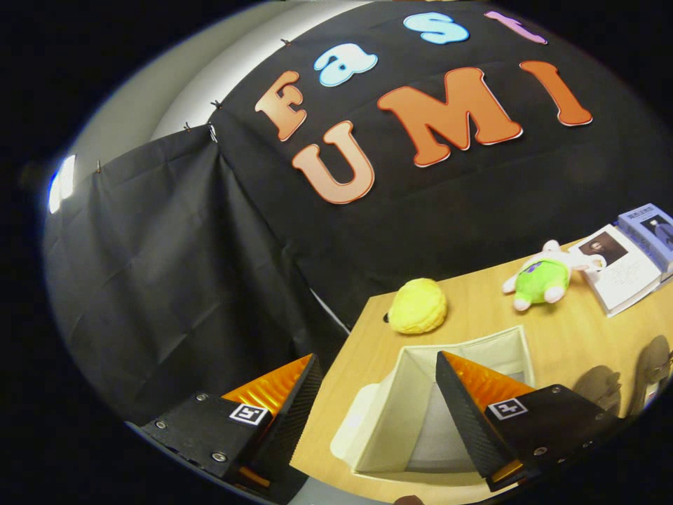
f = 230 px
A straight line from the bumpy yellow soft toy at column 417, row 306 to the storage box at column 411, row 414 would be 29.8 centimetres long.
From the lens, the storage box at column 411, row 414 is about 26.5 centimetres away.
In the comparison between the point at column 355, row 269 and the bumpy yellow soft toy at column 417, row 306, the closer to the camera is the bumpy yellow soft toy at column 417, row 306.
Measured from the camera, the closer of the point at column 308, row 395 and the point at column 529, row 172 is the point at column 308, row 395.
